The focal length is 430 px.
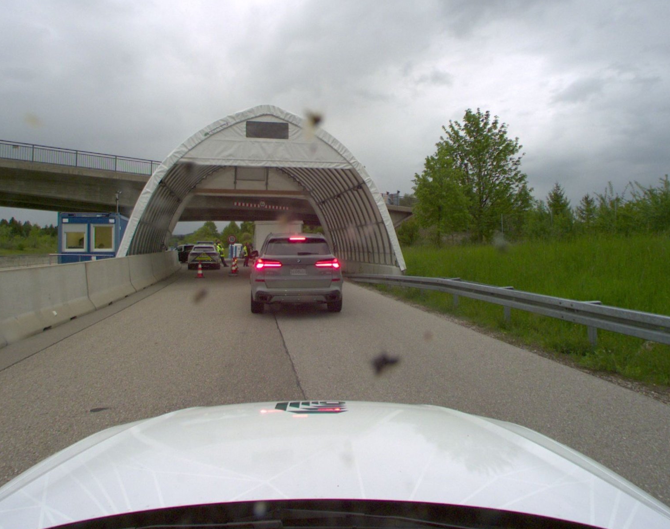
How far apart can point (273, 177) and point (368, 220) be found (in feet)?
28.8

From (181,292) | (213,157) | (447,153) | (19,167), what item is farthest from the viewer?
(447,153)

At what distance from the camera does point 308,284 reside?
870 cm

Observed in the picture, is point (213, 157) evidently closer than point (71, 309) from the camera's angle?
No

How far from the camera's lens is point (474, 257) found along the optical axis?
558 inches

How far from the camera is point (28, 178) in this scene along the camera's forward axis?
26926 mm

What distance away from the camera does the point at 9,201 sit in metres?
34.3

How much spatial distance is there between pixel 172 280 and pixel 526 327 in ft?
44.9

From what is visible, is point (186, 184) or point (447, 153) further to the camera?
point (447, 153)

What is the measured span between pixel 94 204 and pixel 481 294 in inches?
1368

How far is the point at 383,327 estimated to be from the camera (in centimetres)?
785

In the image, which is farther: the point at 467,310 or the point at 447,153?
the point at 447,153

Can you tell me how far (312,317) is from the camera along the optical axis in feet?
28.7

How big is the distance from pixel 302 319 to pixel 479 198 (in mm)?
25841

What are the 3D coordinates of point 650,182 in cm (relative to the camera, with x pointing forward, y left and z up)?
(1488, -1035, 270)

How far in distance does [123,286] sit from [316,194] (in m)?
15.0

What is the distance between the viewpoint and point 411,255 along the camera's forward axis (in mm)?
19131

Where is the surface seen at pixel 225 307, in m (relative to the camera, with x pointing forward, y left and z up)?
(9.98, 2.59, -0.98)

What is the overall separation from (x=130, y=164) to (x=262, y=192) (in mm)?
11249

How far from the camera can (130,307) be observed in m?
10.0

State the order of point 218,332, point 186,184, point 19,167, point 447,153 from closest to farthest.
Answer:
point 218,332
point 186,184
point 19,167
point 447,153

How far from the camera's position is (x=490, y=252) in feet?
47.0

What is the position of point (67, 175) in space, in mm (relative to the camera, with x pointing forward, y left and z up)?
(27149, 17925, 5858)
